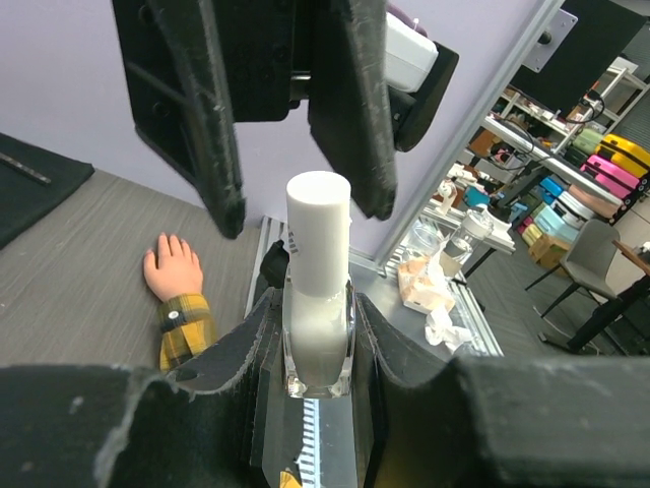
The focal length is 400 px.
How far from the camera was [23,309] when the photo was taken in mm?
480

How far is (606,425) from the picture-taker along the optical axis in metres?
0.030

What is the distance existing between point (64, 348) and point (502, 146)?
965 millimetres

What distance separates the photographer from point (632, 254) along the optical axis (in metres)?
2.487

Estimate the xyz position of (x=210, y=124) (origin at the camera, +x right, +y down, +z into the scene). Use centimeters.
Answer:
(-2.8, -3.0, 9.7)

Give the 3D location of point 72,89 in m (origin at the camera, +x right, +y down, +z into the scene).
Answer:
(-0.471, -0.290, 0.733)

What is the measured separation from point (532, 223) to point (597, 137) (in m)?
1.063

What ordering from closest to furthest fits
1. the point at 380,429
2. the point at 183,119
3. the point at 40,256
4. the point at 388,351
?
the point at 380,429 < the point at 388,351 < the point at 183,119 < the point at 40,256

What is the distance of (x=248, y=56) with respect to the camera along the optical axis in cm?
14.8

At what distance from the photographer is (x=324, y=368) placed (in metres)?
0.113

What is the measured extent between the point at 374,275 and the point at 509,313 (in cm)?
249.2

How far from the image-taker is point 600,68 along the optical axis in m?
0.798

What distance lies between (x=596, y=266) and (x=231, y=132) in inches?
151.49

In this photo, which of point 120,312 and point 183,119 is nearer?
point 183,119

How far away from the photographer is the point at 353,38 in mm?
112

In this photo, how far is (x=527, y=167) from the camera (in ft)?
3.177

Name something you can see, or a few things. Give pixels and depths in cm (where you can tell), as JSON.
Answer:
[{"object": "white cap", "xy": [318, 220], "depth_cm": 9.2}, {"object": "small clear bottle", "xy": [318, 336]}]

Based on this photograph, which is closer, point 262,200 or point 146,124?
point 146,124
